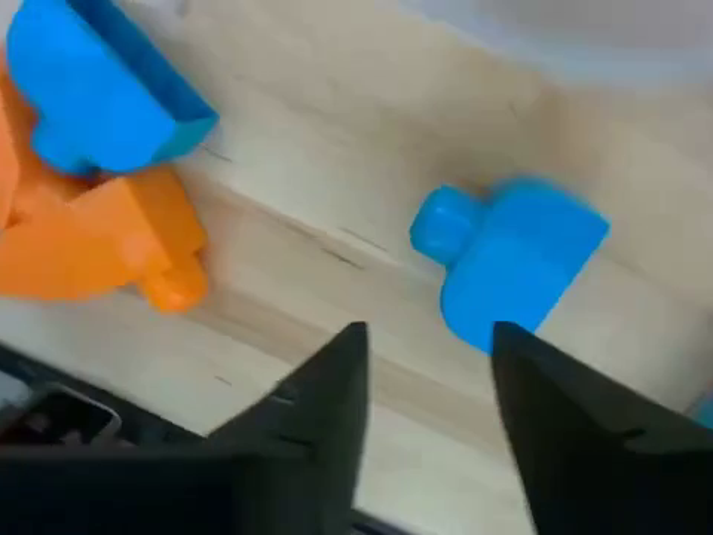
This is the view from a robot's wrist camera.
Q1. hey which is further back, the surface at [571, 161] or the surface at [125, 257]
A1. the surface at [125, 257]

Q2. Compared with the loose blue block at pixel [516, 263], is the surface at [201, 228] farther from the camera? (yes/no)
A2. yes

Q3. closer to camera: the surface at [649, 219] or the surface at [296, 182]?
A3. the surface at [649, 219]

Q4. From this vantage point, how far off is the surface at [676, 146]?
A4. 16.4 centimetres

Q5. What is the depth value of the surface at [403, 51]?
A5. 17.5 centimetres

